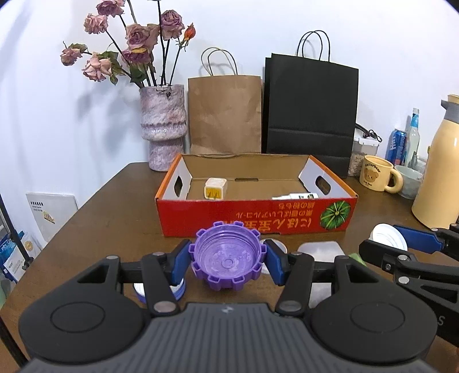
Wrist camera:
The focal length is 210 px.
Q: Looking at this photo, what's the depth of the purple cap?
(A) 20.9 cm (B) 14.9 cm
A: (B)
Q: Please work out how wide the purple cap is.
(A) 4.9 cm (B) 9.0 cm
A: (A)
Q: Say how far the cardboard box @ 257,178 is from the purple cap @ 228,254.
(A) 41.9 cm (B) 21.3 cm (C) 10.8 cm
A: (A)
